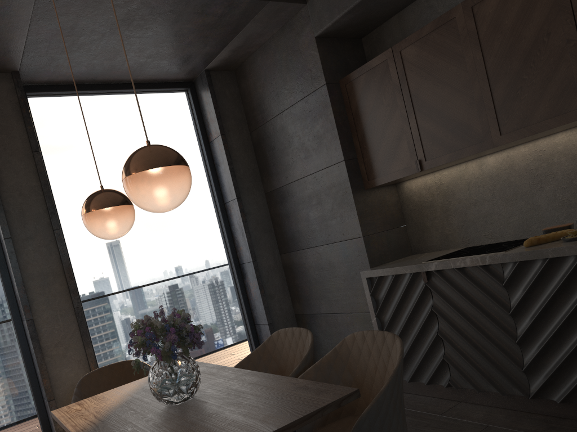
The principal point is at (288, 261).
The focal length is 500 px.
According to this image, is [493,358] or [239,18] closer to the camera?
[493,358]

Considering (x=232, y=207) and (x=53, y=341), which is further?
(x=232, y=207)

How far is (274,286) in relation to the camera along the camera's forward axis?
186 inches

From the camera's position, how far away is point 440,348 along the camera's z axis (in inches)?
131

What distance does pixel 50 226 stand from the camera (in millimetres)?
3717

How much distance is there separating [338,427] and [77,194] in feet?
9.96

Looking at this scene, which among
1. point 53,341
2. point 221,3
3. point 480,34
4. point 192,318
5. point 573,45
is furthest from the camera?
point 192,318

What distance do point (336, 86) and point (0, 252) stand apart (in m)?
2.83

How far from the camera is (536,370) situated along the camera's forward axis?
2.80 m

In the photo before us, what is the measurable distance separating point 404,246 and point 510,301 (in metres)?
1.30

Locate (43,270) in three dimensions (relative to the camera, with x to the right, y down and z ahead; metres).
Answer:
(-1.80, 0.07, 3.66)

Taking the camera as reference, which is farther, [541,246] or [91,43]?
[91,43]

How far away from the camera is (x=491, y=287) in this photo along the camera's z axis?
9.57 feet

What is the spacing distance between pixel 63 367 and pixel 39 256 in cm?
84

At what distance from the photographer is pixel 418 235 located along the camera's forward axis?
3.99m

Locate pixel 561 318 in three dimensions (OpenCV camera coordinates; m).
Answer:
(1.43, 0.30, 2.60)

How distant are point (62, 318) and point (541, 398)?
3.25 meters

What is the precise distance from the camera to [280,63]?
4155 mm

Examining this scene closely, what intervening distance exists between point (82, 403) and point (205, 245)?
2.38 meters

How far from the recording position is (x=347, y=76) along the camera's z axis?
3.75 meters

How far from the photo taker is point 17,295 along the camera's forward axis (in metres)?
3.63

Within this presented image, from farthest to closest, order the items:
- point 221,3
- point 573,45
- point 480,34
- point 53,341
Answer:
point 53,341, point 221,3, point 480,34, point 573,45

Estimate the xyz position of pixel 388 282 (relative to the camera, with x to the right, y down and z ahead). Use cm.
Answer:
(72, 15, 359)
